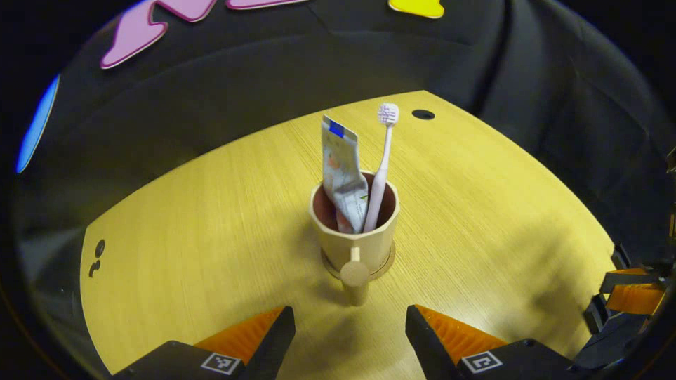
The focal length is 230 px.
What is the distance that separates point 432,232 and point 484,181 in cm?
15.8

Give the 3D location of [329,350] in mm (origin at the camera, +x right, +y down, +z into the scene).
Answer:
(-11, 186, 175)

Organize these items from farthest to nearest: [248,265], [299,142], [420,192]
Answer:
[299,142] → [420,192] → [248,265]

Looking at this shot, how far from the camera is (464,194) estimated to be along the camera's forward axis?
30.7cm

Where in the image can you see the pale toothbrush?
[378, 187]

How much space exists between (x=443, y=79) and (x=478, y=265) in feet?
1.90

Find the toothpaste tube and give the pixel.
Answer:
(340,168)

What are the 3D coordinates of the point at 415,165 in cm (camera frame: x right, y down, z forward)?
(12.8, -4.9, 35.8)

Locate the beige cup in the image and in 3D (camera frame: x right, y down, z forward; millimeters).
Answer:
(354, 242), at (12, 44, 161)

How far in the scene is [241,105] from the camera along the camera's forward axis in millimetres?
382

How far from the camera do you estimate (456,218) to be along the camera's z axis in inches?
10.92

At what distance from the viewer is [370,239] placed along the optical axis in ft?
0.54

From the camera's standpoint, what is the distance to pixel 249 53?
0.969 ft

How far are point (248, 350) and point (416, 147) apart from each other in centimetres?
41.1

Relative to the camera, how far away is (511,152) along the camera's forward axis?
0.38 m

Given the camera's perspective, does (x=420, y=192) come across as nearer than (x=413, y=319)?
No

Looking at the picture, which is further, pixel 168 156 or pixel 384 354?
pixel 168 156

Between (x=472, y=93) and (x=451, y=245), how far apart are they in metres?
0.62

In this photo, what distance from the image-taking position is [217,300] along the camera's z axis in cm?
21.9

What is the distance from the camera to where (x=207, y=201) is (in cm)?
34.2

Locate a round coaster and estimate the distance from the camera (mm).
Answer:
[385,266], 240 mm
